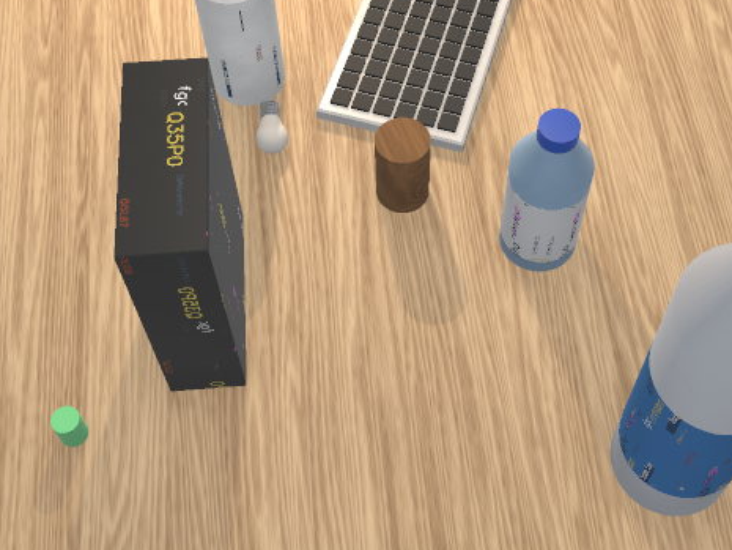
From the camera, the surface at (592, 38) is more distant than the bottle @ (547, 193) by 0.211 m.
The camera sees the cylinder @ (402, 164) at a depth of 0.891 m.
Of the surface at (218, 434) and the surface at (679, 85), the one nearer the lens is the surface at (218, 434).
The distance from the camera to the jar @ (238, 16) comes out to 0.905 m.
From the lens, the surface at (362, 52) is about 1.014 m away.
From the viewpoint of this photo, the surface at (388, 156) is 0.892 m away.
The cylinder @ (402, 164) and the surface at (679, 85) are 0.288 m apart.
